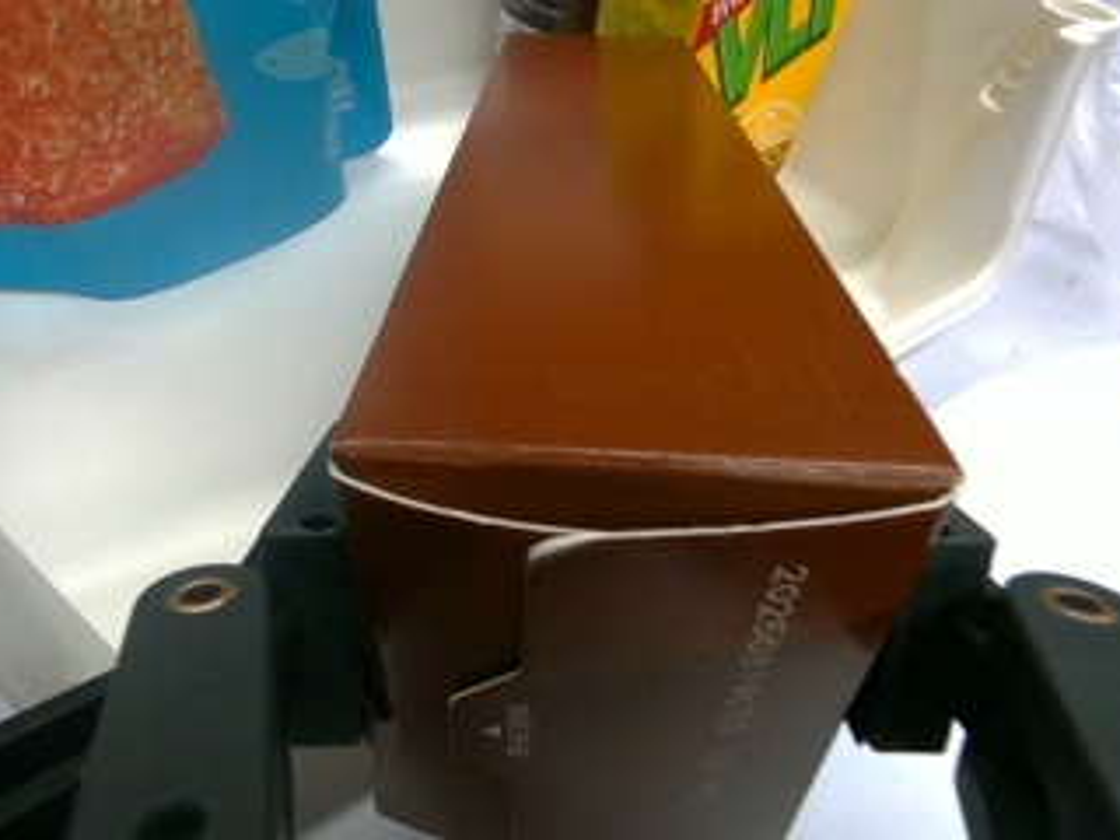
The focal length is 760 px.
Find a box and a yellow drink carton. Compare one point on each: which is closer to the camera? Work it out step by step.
Box: at (645, 470), depth ≈ 5.7 cm
Yellow drink carton: at (757, 43), depth ≈ 21.7 cm
Depths: 5.7 < 21.7
Answer: box
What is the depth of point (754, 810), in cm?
7.9
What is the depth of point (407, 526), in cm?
6.1
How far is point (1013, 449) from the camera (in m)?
0.196
